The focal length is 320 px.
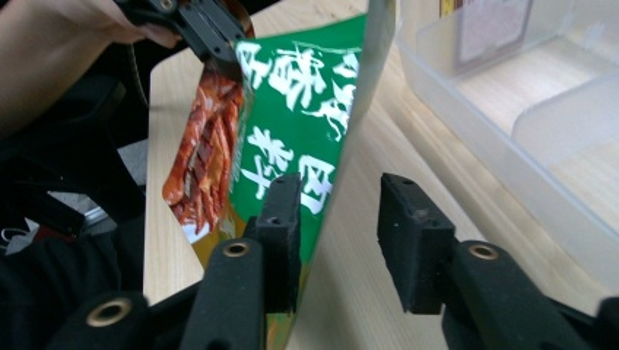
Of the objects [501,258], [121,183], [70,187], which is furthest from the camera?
[70,187]

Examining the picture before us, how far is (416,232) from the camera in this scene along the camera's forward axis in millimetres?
72

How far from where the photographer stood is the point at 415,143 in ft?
0.786

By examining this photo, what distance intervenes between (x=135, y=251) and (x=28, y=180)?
1.108 m

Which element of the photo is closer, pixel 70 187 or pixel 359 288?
pixel 359 288

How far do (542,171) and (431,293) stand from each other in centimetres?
10.6

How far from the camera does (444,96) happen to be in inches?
8.07

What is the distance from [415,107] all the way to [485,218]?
11.1cm

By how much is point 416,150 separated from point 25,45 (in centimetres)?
33.3

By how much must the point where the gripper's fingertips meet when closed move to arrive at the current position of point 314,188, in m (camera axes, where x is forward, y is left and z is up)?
(0.020, 0.007, 0.001)

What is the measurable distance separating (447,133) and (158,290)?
9.55 inches

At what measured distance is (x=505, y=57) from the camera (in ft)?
0.845

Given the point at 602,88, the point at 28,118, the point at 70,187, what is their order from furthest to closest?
1. the point at 70,187
2. the point at 28,118
3. the point at 602,88

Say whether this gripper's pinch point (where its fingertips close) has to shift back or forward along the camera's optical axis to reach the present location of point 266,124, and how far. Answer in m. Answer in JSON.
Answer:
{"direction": "forward", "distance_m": 0.033}

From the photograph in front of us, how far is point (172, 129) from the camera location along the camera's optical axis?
35.7cm

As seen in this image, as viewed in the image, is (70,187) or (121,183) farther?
(70,187)

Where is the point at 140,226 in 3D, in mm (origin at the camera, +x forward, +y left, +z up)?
(386, 206, -64)

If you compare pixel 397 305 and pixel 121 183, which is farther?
pixel 121 183

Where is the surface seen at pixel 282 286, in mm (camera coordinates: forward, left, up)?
(74, 6, -26)

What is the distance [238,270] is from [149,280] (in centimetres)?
21.6

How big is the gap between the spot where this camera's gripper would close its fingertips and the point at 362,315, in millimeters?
100

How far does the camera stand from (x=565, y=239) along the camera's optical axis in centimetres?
15.6

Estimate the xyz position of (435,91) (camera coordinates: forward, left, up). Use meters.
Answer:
(0.215, -0.086, 0.057)

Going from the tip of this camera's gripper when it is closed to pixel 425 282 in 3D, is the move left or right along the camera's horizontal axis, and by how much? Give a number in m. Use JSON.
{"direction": "right", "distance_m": 0.019}

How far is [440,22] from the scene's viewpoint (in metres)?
0.215

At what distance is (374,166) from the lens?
23.8 cm

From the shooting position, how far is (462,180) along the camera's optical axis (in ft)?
0.688
